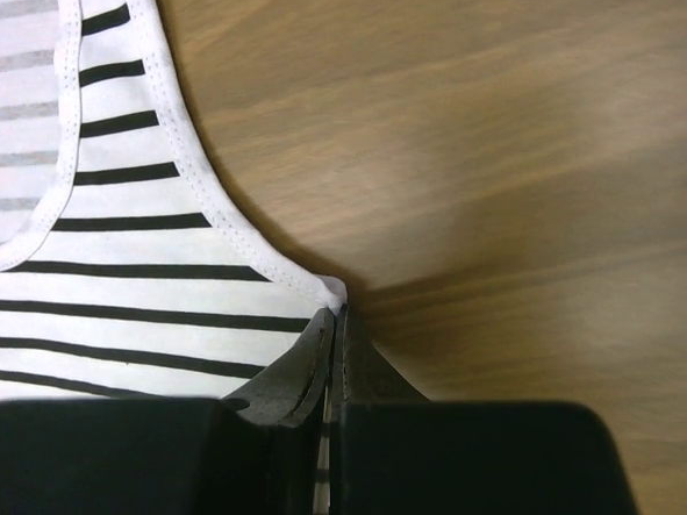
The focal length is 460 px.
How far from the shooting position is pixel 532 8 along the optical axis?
115 mm

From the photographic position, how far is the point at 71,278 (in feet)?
0.614

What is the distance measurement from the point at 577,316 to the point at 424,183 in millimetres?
57

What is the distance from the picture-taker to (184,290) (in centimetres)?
16.9

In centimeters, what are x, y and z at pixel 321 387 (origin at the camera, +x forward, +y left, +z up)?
(8.5, 0.4, -2.4)

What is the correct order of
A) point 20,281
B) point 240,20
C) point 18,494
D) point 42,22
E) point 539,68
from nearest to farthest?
point 18,494 < point 539,68 < point 240,20 < point 42,22 < point 20,281

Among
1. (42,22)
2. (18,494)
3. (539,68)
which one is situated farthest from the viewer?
(42,22)

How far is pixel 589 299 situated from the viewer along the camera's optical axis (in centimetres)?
12.5

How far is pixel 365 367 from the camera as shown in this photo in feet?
0.303

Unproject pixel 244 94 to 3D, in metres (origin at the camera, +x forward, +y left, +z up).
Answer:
(0.148, 0.032, 0.052)

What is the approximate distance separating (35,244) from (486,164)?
0.179 metres

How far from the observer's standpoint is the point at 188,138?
0.508 feet

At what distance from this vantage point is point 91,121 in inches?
6.61

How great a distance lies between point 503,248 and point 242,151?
0.088 meters

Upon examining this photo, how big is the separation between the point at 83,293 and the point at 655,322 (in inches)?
7.88

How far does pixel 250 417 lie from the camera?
0.065 m

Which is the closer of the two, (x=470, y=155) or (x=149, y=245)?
(x=470, y=155)

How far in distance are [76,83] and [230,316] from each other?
101 mm

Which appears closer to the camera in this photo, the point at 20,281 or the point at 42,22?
the point at 42,22

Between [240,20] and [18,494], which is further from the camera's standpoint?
[240,20]

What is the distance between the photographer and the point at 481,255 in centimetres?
13.3

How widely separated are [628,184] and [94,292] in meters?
0.189

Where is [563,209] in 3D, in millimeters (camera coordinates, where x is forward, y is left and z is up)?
(122, -59, 13)
